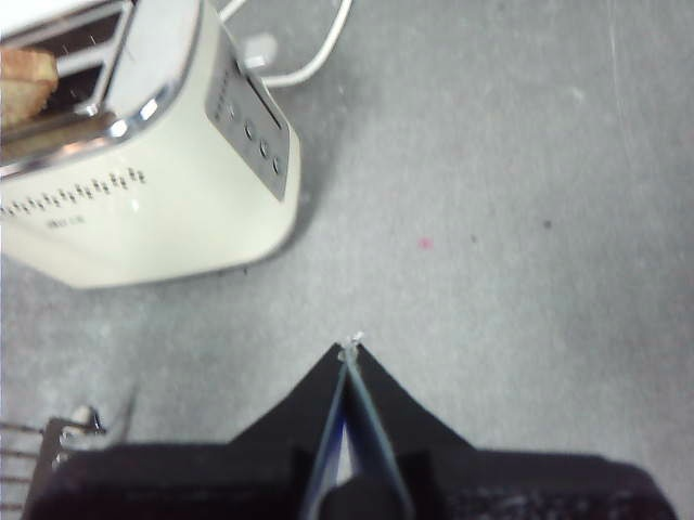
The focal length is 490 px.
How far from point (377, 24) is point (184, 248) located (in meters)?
0.319

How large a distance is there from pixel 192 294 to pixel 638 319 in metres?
0.349

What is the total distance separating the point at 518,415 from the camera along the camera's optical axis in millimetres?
311

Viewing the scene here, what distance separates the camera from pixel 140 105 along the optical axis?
274 millimetres

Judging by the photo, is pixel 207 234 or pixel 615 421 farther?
pixel 207 234

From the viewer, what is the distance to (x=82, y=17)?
0.341 m

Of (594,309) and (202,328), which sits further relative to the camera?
(202,328)

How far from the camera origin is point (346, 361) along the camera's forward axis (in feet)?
0.377

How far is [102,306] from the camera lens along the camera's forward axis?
1.532 ft

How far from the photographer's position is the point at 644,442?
28.3 cm

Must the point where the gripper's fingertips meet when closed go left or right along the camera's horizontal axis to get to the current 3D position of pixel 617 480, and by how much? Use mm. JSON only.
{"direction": "right", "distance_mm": 30}

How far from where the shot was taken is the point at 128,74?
0.952ft

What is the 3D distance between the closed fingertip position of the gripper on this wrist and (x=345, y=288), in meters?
0.257

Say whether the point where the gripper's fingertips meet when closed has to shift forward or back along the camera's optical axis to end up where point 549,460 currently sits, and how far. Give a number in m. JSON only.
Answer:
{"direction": "back", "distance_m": 0.075}

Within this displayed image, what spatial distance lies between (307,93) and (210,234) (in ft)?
0.712

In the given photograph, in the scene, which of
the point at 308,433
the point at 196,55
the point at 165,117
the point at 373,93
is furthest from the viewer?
the point at 373,93

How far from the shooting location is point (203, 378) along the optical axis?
397mm

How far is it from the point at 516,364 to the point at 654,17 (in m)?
0.319

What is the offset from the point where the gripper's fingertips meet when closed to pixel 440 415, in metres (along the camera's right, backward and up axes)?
(0.057, -0.192, -0.078)

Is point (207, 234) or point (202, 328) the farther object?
point (202, 328)

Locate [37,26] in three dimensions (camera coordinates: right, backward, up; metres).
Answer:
(-0.232, -0.355, 0.169)

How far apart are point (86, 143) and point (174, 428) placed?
0.227 m

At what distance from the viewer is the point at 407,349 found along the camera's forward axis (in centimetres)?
35.2

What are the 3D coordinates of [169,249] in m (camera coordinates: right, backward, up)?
(-0.143, -0.378, 0.007)

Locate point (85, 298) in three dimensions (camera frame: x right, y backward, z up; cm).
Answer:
(-26.3, -47.9, -3.9)

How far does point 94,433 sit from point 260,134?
0.916 ft

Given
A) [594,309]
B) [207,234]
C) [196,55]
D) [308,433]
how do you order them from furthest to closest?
[207,234] > [594,309] > [196,55] > [308,433]
